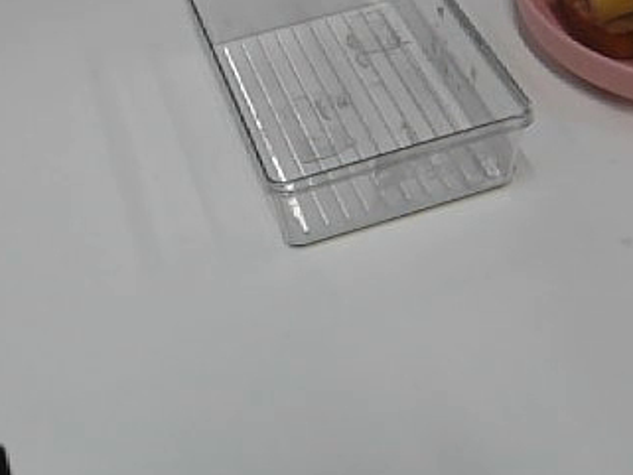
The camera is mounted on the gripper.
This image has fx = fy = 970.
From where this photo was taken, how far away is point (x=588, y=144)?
about 51.0 centimetres
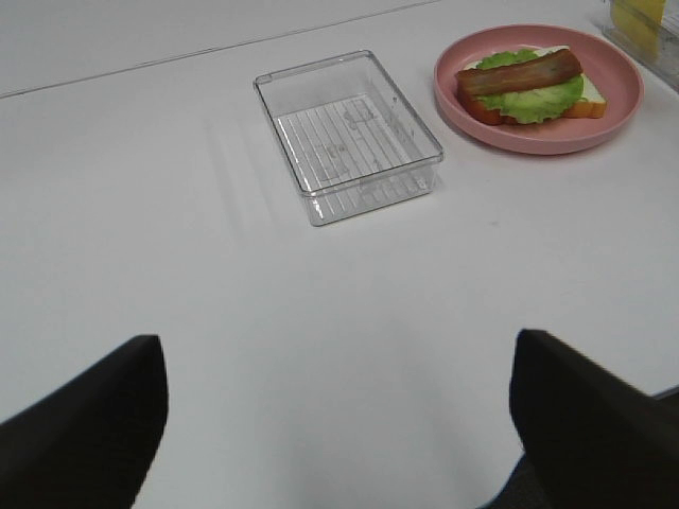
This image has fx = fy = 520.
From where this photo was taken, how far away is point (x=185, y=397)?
about 37.7 centimetres
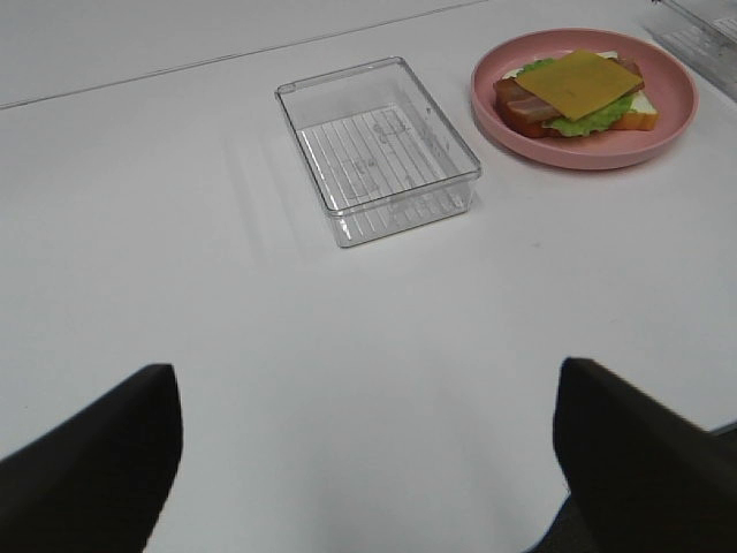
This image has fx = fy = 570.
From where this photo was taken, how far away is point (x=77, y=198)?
about 53.5 centimetres
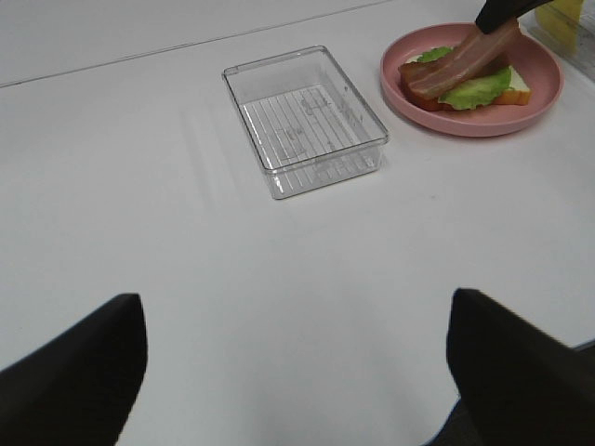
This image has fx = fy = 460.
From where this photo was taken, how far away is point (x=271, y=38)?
about 68.5 centimetres
